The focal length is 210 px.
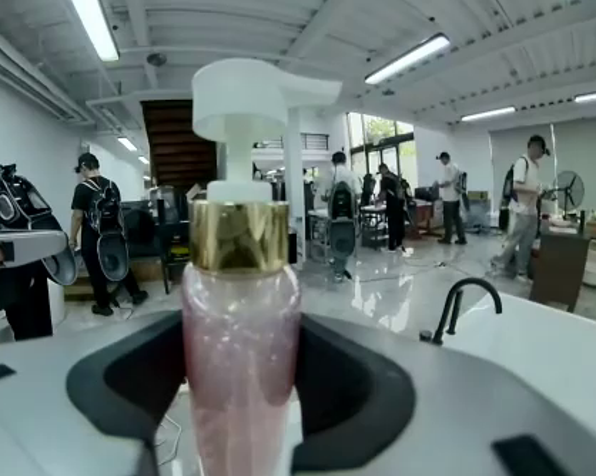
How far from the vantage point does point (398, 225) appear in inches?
154.90

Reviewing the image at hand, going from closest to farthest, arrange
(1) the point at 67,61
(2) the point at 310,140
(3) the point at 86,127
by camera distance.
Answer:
(1) the point at 67,61, (3) the point at 86,127, (2) the point at 310,140

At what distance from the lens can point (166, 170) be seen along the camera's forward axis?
3605mm

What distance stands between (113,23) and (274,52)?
6.165 feet

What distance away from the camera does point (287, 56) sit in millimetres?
1968

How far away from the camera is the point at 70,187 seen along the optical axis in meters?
2.247

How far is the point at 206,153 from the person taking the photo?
3.805 meters

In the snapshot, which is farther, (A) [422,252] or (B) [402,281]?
(A) [422,252]

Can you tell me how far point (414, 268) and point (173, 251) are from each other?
3.490 metres

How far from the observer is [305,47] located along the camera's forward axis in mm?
1834

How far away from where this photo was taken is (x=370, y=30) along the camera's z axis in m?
1.813

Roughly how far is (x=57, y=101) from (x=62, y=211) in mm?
1725

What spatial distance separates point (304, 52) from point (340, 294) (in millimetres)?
2777

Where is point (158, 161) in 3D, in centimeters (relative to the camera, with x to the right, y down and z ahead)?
(-268.5, -147.5, 344.5)

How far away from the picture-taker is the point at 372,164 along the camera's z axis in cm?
572.8

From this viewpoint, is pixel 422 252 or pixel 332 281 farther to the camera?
pixel 422 252

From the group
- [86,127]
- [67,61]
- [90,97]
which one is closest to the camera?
[67,61]

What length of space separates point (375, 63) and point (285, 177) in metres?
2.195

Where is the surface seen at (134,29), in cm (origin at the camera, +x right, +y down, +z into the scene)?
(-131.0, -181.7, 97.9)

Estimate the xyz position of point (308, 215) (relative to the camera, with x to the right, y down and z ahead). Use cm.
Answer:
(19.3, -38.3, 382.8)

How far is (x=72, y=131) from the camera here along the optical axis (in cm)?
207.3

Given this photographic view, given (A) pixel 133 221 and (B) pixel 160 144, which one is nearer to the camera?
(A) pixel 133 221

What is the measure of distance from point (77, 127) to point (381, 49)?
507.9 centimetres
